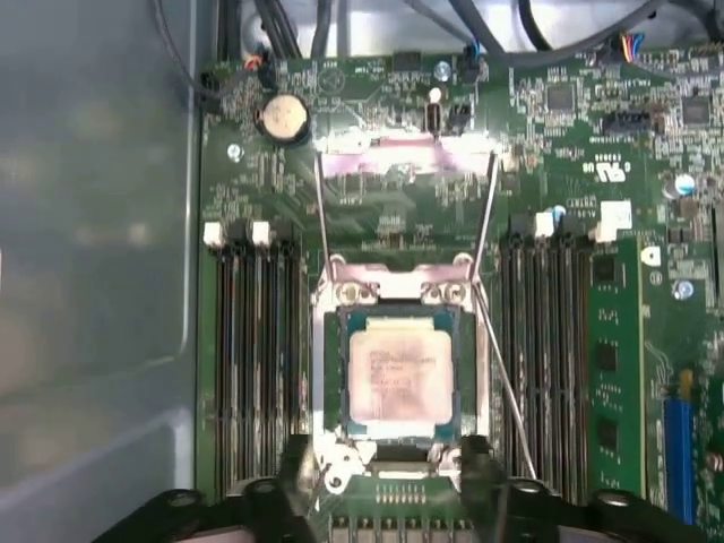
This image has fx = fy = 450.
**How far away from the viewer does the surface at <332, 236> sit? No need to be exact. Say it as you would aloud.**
twenty centimetres

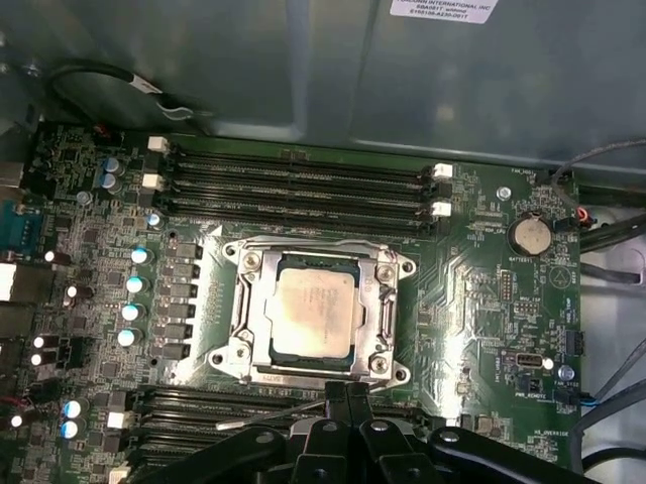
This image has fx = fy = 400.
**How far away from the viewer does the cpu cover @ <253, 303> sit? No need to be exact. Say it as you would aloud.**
twenty centimetres

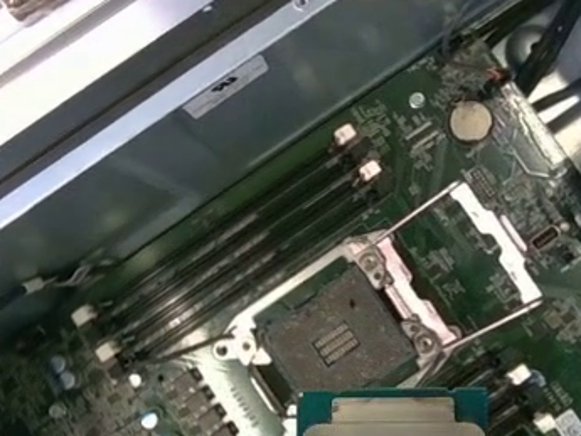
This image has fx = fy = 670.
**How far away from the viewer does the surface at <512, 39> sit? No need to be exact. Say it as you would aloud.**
thirty-four centimetres

